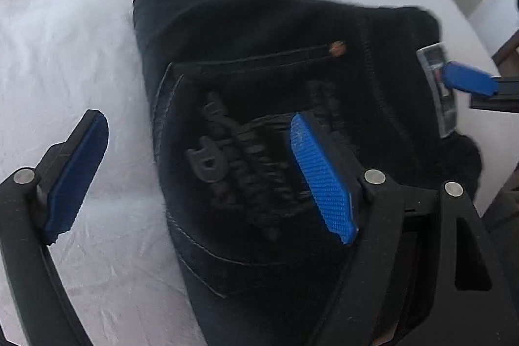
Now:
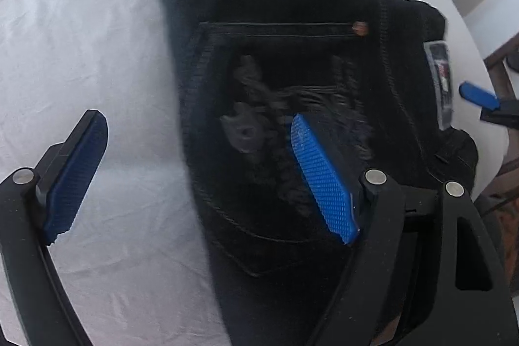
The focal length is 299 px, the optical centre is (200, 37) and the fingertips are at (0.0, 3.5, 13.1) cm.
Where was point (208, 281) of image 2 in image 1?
[189, 300]
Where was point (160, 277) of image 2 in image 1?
[146, 296]
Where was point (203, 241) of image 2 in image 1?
[178, 264]
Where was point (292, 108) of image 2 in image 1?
[262, 138]
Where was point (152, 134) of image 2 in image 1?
[137, 166]
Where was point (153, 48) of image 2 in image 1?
[136, 85]
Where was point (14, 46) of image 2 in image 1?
[11, 91]
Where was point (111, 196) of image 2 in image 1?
[99, 223]
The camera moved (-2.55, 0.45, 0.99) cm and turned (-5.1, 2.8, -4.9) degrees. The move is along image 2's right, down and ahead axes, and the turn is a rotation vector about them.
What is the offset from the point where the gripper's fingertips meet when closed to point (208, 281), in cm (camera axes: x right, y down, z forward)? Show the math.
Same point in image 1: (189, 300)
Lens distortion: too large to triangulate
Depth by eye ≈ 12.1 cm
Right of the camera ≈ 0.4 cm
Down from the camera ≈ 13.1 cm
From the fingertips = (right, down, depth) - fingertips = (0.4, 13.1, 12.1) - (0.0, 3.5, 13.1) = (0.4, 9.6, -1.0) cm
Between the fingers? no
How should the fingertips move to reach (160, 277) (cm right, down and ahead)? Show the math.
Same point in image 1: (146, 296)
Lens distortion: too large to triangulate
Depth by eye ≈ 11.5 cm
Right of the camera ≈ -2.0 cm
Down from the camera ≈ 12.3 cm
From the fingertips = (right, down, depth) - fingertips = (-2.0, 12.3, 11.5) - (0.0, 3.5, 13.1) = (-2.0, 8.8, -1.6) cm
Between the fingers? no
